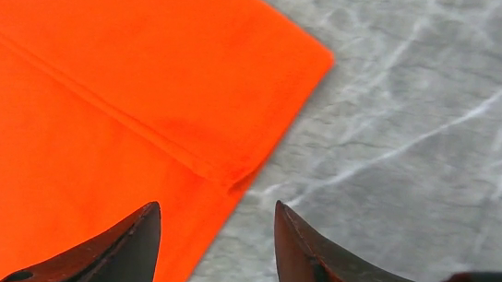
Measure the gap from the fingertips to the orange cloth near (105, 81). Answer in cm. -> 11.3cm away.
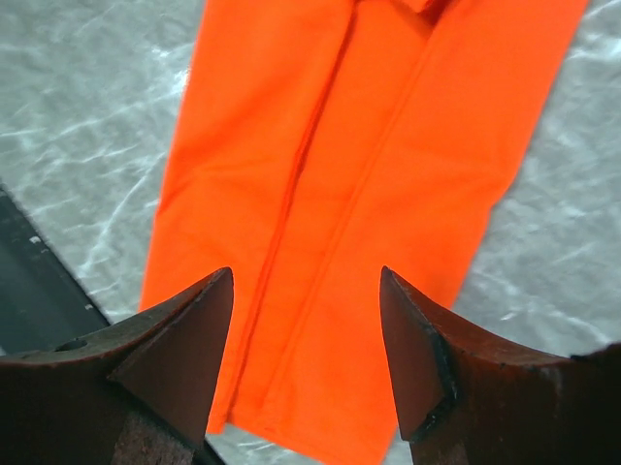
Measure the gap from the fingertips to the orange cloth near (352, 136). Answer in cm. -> 14.9cm away.
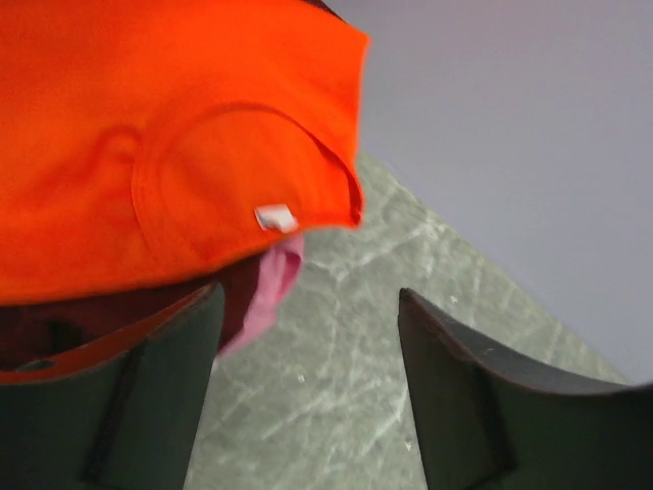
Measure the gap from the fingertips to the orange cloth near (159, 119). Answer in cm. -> 11.9cm away.
